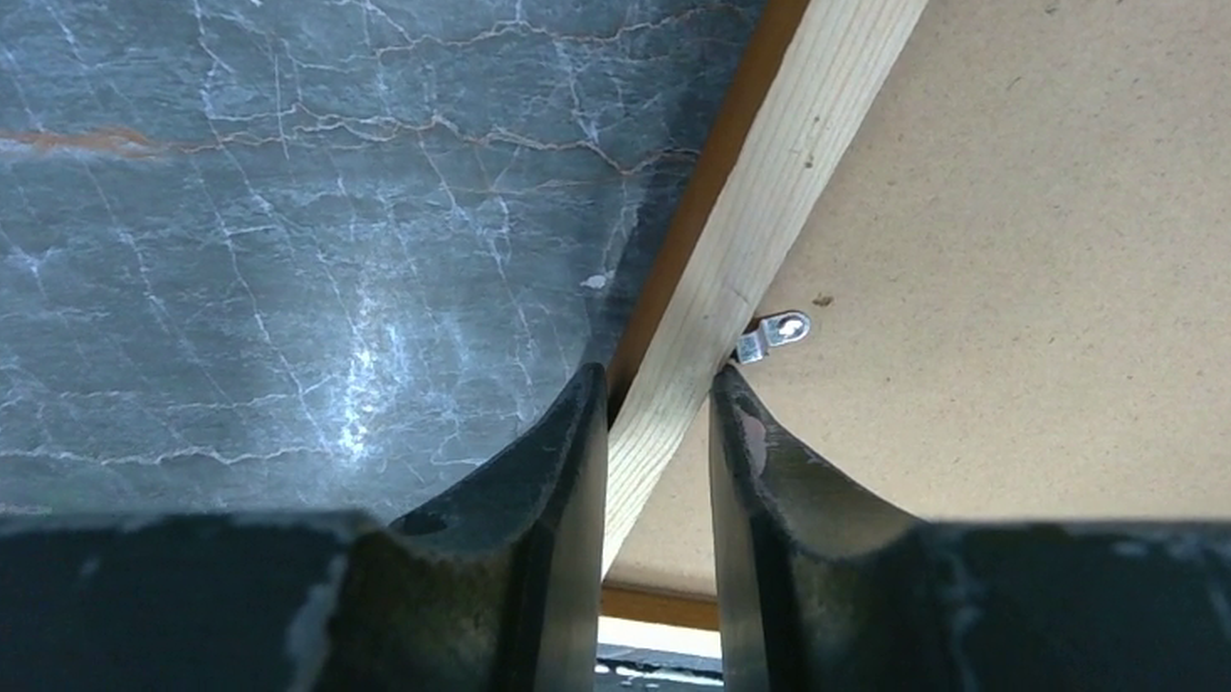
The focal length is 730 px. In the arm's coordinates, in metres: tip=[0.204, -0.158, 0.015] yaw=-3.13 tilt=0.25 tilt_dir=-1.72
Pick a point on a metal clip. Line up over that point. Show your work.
Metal clip: at (778, 330)
Where the gripper would land: (658, 381)
Gap right in the picture ≈ 0.024 m
Gap up in the picture ≈ 0.010 m
Picture right, in the arm's axes = (cos(yaw), sin(yaw)) = (cos(-3.13), sin(-3.13)) = (-1.000, -0.012)
Picture up, in the arm's axes = (-sin(yaw), cos(yaw)) = (0.012, -1.000)
Move = gap right × picture right + gap up × picture up = 0.024 × (-1.000, -0.012) + 0.010 × (0.012, -1.000) = (-0.024, -0.010) m
Goal = tip + move = (0.204, -0.158) + (-0.024, -0.010) = (0.180, -0.168) m
Length of the move = √((-0.024)² + (-0.010)²) = 0.026 m
Lined up before moving (within 0.02 m)? 0.026 ≥ 0.02, so no
